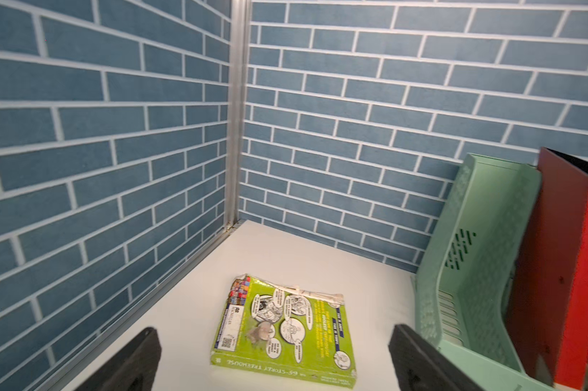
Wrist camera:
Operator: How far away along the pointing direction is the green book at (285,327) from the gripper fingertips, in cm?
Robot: 17.1cm.
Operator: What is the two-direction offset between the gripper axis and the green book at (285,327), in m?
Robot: Right: 0.015m; down: 0.238m.
